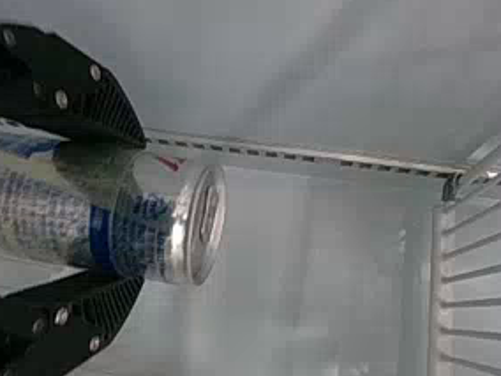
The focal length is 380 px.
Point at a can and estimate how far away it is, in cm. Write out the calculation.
Location: (112, 209)
Endpoints: (74, 266), (94, 146)
Apparent size = √((94 − 74)² + (266 − 146)²) = 122 px
Actual size ≈ 4.8 cm
Distance = focal length × actual size ÷ apparent size = 380 × 4.8 ÷ 122 = 15.0 cm
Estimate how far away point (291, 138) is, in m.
0.267
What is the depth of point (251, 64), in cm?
19.1
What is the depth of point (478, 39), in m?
0.154
